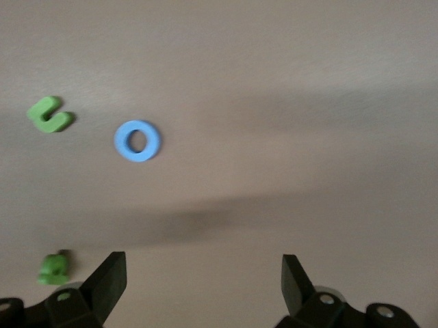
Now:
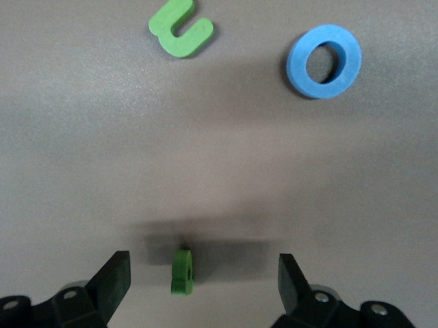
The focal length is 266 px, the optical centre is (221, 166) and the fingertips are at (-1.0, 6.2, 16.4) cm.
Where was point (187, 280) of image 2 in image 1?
[50, 275]
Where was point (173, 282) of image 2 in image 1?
[40, 276]
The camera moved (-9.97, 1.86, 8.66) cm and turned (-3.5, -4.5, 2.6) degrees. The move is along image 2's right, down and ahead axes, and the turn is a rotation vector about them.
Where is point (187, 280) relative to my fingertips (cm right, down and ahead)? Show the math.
Match in image 1: (50, 275)
Lens distortion: small
With the camera's turn undone = (50, 275) rotated by (3.5, 4.5, -2.6) degrees = (86, 259)
Disparity in x = 86 − 187 = -101 px
Pixels from centre = 86 − 221 = -135 px
Depth = (focal length × move right − pixels from centre × move ahead) / disparity = (266 × (-9.97) − (-135) × 8.66) / (-101) = (-2652.02 − (-1169.1)) / (-101) = -1482.92 / (-101) = 14.7 cm
Right of the camera = (x − centre x) × depth / focal length = (187 − 221) × 14.7 / 266 = -1.9 cm
Down from the camera = (y − centre y) × depth / focal length = (280 − 166) × 14.7 / 266 = 6.3 cm
From the fingertips = (right, down, depth) − fingertips = (-1.9, 6.3, 14.7) − (-1.0, 6.2, 16.4) = (-0.9, 0.1, -1.7) cm
Between the fingers? yes
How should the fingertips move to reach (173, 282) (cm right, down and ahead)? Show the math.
Match in image 1: (40, 276)
Lens distortion: small
With the camera's turn undone = (40, 276) rotated by (3.5, 4.5, -2.6) degrees = (77, 260)
Disparity in x = 77 − 173 = -96 px
Pixels from centre = 77 − 221 = -144 px
Depth = (focal length × move right − pixels from centre × move ahead) / disparity = (266 × (-9.97) − (-144) × 8.66) / (-96) = (-2652.02 − (-1247.04)) / (-96) = -1404.98 / (-96) = 14.6 cm
Right of the camera = (x − centre x) × depth / focal length = (173 − 221) × 14.6 / 266 = -2.6 cm
Down from the camera = (y − centre y) × depth / focal length = (282 − 166) × 14.6 / 266 = 6.4 cm
From the fingertips = (right, down, depth) − fingertips = (-2.6, 6.4, 14.6) − (-1.0, 6.2, 16.4) = (-1.6, 0.2, -1.8) cm
Between the fingers? yes
